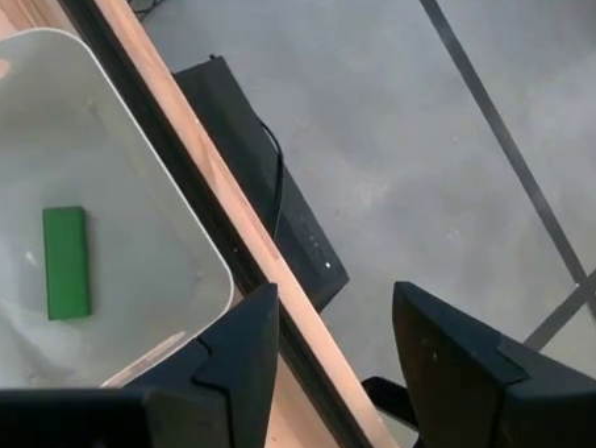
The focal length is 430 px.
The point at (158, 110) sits 0.32 metres from the camera.
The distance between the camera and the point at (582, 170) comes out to 1.73 metres.
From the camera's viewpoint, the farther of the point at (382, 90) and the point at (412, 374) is the point at (382, 90).
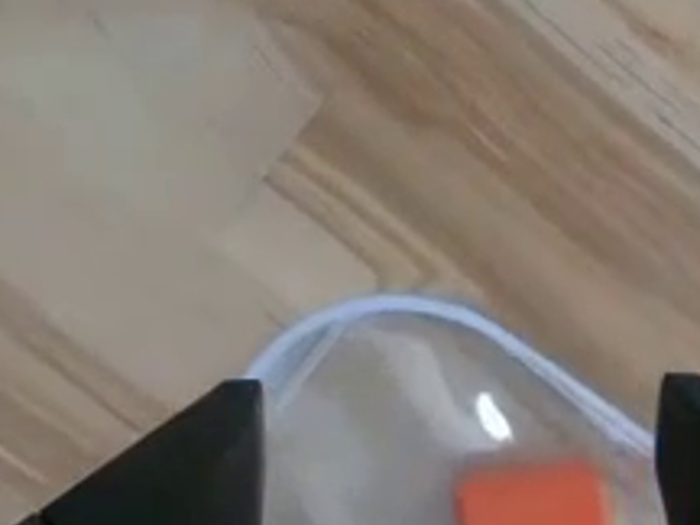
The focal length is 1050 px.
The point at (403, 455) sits 0.23 metres from the camera.
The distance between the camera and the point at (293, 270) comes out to 0.23 metres.
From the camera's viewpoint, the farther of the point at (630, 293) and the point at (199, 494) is the point at (630, 293).
